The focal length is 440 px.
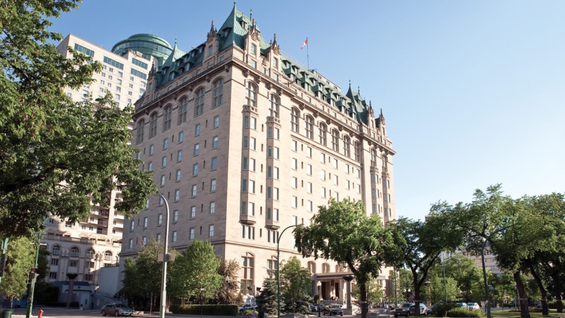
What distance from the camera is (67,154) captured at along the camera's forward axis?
19.1 m

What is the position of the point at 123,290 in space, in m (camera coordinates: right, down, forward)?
(-22.47, 18.59, 61.56)

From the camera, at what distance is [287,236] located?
6991 centimetres

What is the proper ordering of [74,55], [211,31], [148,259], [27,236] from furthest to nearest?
1. [211,31]
2. [148,259]
3. [27,236]
4. [74,55]

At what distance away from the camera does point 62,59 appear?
18.5 meters

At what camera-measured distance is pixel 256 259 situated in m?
62.8

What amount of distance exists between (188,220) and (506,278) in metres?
54.6

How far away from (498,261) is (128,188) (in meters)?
37.2

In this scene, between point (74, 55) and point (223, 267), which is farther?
point (223, 267)

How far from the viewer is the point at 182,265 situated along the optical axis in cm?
5148

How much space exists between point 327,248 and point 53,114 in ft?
92.9

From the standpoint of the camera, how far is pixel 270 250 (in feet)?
215

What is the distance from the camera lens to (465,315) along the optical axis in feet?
147

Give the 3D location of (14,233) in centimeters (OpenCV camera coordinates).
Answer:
(-1427, 397, 2316)

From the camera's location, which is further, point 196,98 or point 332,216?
point 196,98

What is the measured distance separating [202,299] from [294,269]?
1126cm

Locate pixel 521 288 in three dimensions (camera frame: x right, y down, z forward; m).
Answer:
(23.93, 12.96, 44.05)

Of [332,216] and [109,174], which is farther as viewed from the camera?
[332,216]

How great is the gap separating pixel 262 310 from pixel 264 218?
73.7 feet

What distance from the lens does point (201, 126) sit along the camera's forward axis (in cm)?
6991

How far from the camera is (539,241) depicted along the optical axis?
135ft

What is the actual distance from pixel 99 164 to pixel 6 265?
104ft

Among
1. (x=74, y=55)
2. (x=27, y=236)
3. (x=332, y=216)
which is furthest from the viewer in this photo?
(x=332, y=216)
